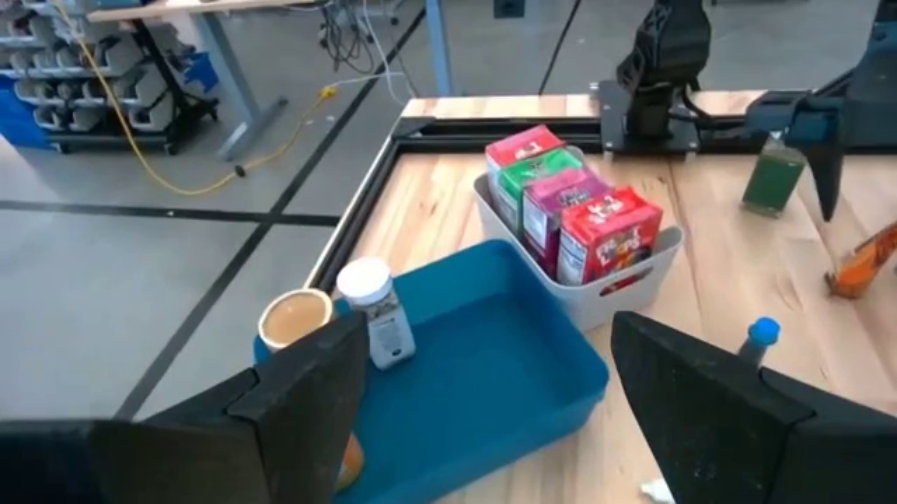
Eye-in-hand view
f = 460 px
Operator: What's the camera's distance to the tray seen at (496, 389)? Report lengths in centimeters. Answer in a sentence.
Robot: The tray seen at (496, 389) appears at a camera distance of 40.9 cm.
Operator: What's the camera's distance to the small jar seen at (362, 279)? Report lengths in centimeters. Answer in a sentence.
Robot: The small jar seen at (362, 279) appears at a camera distance of 37.7 cm.
Operator: Compute the lateral displacement of the tray seen at (496, 389) from the center of the fingertips. Report lengths in centimeters. Answer in a sentence.
Robot: The lateral shift required before the jaws line up with the tray seen at (496, 389) is 2.9 cm to the right.
Operator: The tray seen at (496, 389): does the gripper go up or down in its camera picture to point straight at it? Answer in a sentence.
Robot: To line up on the tray seen at (496, 389), the camera view shows the gripper should go down.
Operator: Does the small jar seen at (362, 279) lie left or right of the jaws? Answer in a sentence.
Robot: To grasp the small jar seen at (362, 279), the jaws have to slide left.
